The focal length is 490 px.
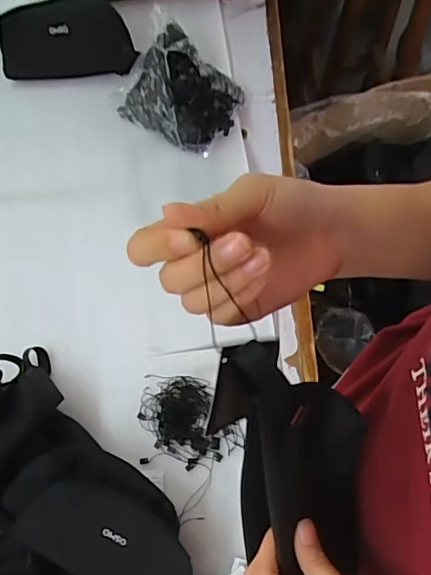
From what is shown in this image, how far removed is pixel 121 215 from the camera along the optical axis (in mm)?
722

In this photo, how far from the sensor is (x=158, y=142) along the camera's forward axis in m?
0.75

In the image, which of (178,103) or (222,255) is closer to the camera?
(222,255)

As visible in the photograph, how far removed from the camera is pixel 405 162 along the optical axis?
3.652ft

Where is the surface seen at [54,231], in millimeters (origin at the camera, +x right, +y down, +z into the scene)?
(-227, -71, 732)

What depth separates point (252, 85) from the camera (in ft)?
2.58

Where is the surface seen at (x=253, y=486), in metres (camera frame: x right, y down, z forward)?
(0.024, 0.125, 0.290)

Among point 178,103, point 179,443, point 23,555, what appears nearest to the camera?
point 23,555

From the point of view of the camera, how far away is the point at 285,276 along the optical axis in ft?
0.91

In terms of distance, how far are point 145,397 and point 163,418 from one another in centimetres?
3.7

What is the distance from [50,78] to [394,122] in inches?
24.55

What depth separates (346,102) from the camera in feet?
3.20

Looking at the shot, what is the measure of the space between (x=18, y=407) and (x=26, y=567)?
16.9 centimetres

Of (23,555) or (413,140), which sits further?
(413,140)

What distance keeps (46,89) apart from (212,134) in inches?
10.30

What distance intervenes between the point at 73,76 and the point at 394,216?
2.071 feet

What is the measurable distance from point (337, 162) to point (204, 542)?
2.596 feet

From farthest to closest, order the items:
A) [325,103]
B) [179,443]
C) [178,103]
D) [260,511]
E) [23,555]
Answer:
[325,103] → [178,103] → [179,443] → [23,555] → [260,511]

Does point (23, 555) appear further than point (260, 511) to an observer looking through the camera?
Yes

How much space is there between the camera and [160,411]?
579mm

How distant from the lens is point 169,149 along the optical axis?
2.446ft

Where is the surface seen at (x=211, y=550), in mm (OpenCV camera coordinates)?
(-5, 298, 509)

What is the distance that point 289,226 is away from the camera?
265 millimetres
